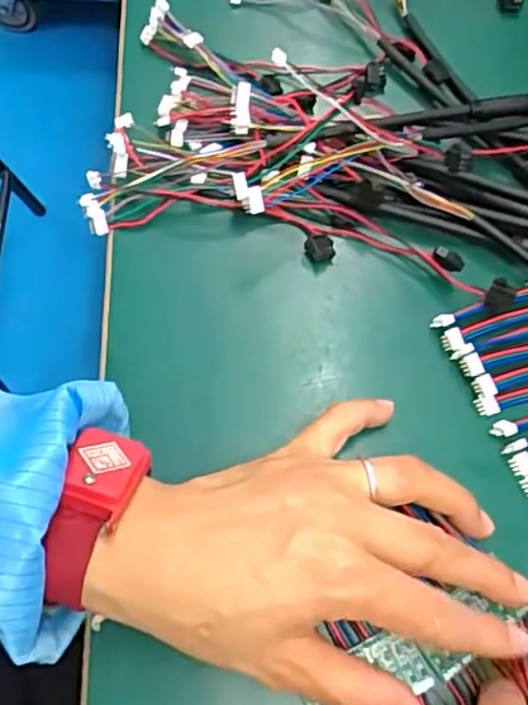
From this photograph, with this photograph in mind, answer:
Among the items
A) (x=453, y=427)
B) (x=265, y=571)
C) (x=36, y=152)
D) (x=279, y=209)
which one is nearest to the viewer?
(x=265, y=571)

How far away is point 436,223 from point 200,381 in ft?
0.473

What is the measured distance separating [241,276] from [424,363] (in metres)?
0.100

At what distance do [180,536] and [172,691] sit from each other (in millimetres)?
70

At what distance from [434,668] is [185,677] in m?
0.097

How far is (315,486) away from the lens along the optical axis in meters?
0.266

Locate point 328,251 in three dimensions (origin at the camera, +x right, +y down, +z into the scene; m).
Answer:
(0.032, -0.051, 0.354)

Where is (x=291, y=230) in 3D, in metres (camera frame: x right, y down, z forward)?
(0.014, -0.063, 0.364)

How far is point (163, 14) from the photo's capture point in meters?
0.398

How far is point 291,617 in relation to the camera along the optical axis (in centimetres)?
24.3

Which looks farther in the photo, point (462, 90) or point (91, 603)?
point (462, 90)

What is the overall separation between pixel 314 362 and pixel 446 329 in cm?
6.4

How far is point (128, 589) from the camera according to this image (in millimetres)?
248

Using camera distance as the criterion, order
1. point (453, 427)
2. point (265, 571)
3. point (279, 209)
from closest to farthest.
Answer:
point (265, 571)
point (453, 427)
point (279, 209)

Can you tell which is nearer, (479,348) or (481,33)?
(479,348)

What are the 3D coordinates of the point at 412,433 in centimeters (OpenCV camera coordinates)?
(6.8, 3.7, 32.7)

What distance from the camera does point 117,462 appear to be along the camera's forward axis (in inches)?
10.27

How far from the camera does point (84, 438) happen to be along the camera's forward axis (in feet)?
0.871

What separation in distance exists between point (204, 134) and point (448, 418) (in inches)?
7.67

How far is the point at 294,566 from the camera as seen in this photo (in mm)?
244

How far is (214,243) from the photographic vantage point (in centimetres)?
36.2

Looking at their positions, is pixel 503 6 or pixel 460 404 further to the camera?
pixel 503 6

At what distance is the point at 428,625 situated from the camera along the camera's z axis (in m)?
0.254
